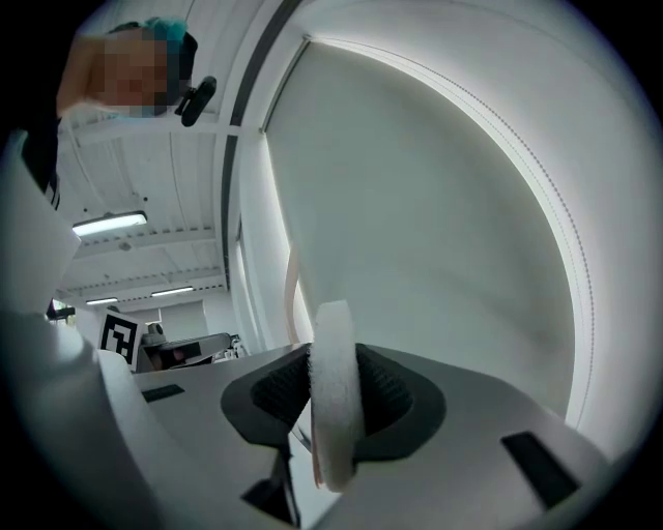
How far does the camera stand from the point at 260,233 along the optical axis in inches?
28.69

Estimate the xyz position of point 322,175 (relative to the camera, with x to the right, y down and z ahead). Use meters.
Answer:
(-0.030, -0.294, 0.477)

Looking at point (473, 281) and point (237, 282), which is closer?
point (473, 281)

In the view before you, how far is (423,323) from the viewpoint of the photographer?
27.8 centimetres

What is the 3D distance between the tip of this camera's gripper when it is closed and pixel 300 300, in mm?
626

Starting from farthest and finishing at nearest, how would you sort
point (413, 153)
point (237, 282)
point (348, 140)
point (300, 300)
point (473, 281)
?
point (237, 282)
point (300, 300)
point (348, 140)
point (413, 153)
point (473, 281)

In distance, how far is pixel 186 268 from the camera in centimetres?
334.9

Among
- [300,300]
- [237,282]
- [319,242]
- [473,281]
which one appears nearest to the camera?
[473,281]

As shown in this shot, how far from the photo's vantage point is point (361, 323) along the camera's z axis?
42.0 cm

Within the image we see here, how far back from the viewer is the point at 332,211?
462 millimetres

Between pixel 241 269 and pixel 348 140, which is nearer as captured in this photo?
pixel 348 140

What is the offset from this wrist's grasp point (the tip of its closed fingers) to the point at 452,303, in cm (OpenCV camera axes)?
(21.8, 1.6, 12.5)

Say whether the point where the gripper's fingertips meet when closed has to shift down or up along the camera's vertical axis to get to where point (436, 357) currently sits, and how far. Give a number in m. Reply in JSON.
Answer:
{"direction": "down", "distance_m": 0.135}

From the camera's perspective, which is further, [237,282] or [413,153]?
[237,282]

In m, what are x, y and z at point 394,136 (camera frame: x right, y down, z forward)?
(0.133, -0.275, 0.267)

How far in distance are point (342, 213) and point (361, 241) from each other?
0.104m

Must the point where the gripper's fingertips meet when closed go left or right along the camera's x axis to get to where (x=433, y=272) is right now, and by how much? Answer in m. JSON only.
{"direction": "right", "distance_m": 0.192}

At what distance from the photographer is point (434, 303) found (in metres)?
0.258

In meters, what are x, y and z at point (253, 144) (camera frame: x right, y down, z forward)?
(-0.575, -0.881, 0.913)

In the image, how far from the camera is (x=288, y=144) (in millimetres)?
668

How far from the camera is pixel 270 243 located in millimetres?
737

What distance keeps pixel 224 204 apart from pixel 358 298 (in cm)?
234.1

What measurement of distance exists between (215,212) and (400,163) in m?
2.451

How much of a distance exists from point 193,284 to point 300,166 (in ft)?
19.382

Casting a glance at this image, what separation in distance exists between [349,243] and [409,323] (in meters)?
0.246

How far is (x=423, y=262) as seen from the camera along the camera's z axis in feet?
0.883

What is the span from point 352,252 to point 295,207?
389 mm
